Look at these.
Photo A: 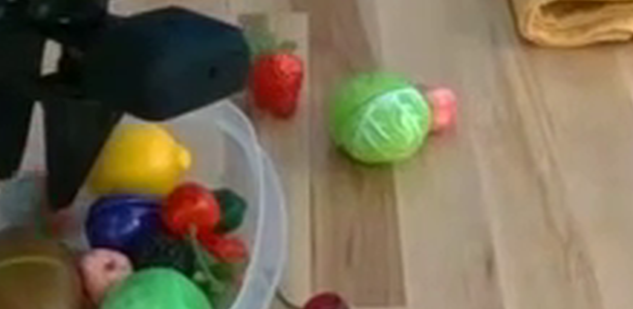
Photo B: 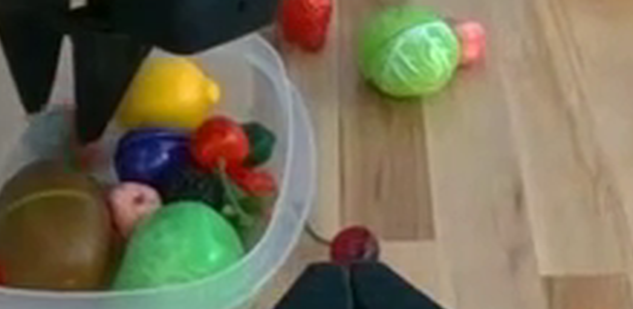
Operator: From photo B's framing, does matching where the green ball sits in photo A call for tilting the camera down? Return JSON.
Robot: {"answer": "no"}
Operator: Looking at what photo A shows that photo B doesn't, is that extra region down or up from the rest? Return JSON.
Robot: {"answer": "up"}
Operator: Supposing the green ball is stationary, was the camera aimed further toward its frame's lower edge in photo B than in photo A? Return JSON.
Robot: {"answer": "yes"}
